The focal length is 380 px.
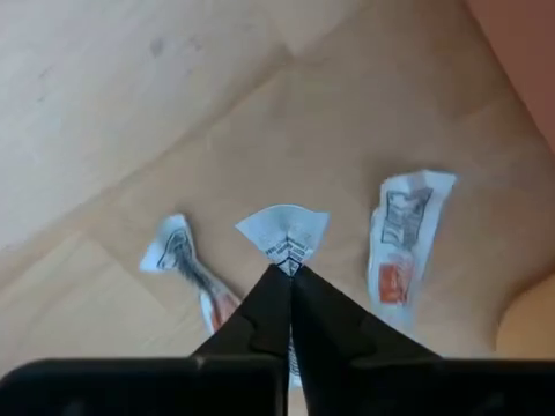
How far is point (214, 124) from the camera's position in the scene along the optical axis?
0.368 feet

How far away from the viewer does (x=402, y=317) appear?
0.145 metres

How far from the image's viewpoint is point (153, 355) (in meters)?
0.151

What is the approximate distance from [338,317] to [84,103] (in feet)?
0.301

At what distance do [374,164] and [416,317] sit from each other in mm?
69

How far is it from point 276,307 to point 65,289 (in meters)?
0.101

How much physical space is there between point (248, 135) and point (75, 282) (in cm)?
8.5

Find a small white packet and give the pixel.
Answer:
(282,236)

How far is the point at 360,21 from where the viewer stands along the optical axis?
0.341 ft

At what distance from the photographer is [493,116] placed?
119 millimetres

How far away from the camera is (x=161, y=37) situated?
101mm

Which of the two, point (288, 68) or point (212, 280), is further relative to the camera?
point (212, 280)

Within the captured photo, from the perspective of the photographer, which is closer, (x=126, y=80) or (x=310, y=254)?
(x=126, y=80)

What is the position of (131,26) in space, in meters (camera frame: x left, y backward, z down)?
(0.040, -0.099, -0.049)

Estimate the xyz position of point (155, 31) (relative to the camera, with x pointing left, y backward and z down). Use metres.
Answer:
(0.033, -0.100, -0.048)

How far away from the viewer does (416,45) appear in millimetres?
108

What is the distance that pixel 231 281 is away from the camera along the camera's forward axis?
0.138 metres

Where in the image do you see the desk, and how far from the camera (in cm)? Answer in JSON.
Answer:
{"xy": [39, 103], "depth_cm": 10.5}

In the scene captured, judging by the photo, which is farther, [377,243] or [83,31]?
[377,243]
